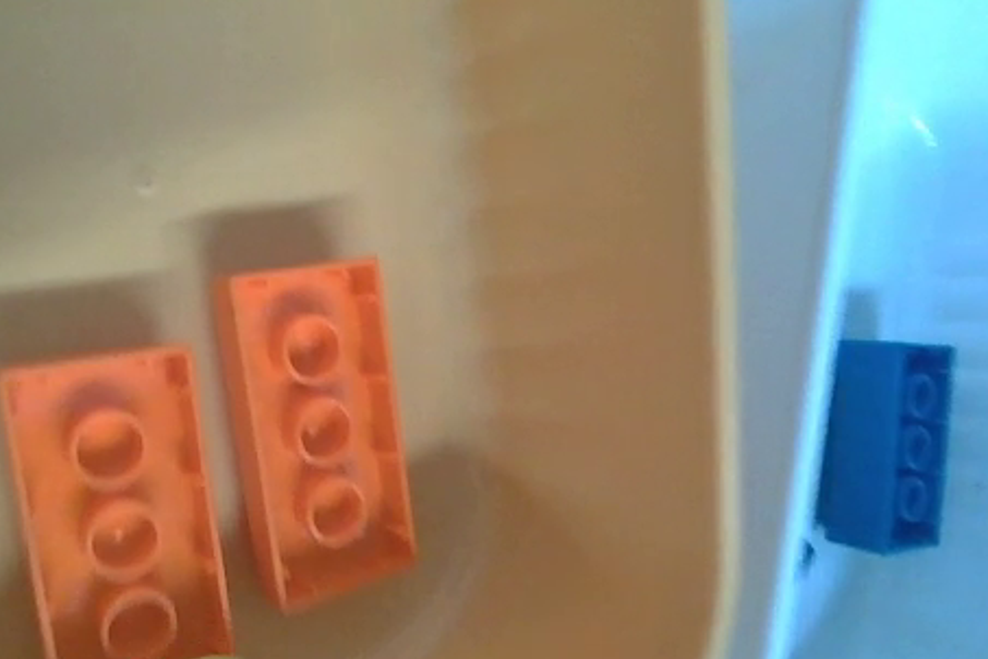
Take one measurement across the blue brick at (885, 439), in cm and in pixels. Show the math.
True span ≈ 6.3 cm
Opposite edges: (876, 550), (893, 344)
Apparent span = √((893 − 876)² + (550 − 344)²) = 207 px
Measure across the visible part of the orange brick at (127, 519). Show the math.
True span ≈ 3.1 cm
Opposite edges: (26, 535), (211, 506)
Apparent span = √((211 − 26)² + (535 − 506)²) = 187 px
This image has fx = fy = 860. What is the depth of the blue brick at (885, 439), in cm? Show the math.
Distance from the camera = focal length × true span / apparent span = 860 × 6.3 / 207 = 26.2 cm
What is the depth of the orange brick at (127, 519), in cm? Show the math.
Distance from the camera = focal length × true span / apparent span = 860 × 3.1 / 187 = 14.3 cm
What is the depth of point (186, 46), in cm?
15.7
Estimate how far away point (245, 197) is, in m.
0.165
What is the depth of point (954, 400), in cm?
29.5
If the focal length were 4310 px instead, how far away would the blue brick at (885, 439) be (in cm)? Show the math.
Distance from the camera = focal length × true span / apparent span = 4310 × 6.3 / 207 = 131.2 cm
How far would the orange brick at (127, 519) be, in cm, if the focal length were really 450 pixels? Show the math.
Distance from the camera = focal length × true span / apparent span = 450 × 3.1 / 187 = 7.5 cm
